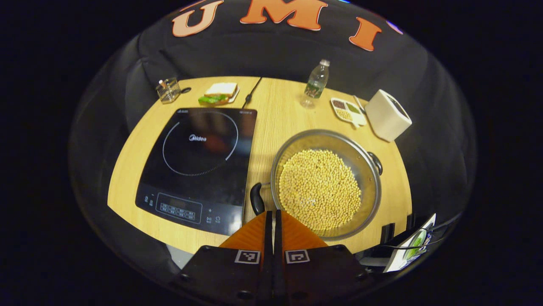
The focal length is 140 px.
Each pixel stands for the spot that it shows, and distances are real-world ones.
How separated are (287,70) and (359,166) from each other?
0.56m

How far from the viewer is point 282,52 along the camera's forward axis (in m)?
0.41

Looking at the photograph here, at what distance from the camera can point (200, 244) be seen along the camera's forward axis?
190mm

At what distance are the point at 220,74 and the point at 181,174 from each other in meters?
0.61

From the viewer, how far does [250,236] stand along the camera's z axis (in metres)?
0.09

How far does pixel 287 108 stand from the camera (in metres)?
0.44

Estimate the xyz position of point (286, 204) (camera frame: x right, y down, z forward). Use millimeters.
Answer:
(29, 101, 234)

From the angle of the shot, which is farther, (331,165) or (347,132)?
(347,132)

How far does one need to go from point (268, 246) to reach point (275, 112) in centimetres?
41.6

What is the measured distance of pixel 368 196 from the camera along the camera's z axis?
23.0cm

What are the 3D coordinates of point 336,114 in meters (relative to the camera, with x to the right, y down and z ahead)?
(0.253, -0.182, 0.463)

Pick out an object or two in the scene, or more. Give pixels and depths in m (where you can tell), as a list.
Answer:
- water bottle [316, 81]
- black induction cooktop [200, 161]: 0.252 m
- sandwich plate [219, 92]: 0.398 m
- clear cup [168, 90]
- wide steel pot [328, 139]: 0.281 m
- small divided dish [347, 111]: 0.467 m

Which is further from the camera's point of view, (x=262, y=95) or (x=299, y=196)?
(x=262, y=95)

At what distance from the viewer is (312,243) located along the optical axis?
0.08 metres

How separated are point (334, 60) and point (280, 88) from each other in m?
0.30

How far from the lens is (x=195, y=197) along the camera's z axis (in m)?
0.21

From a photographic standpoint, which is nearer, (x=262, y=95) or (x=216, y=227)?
(x=216, y=227)

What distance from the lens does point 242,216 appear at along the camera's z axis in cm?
21.1
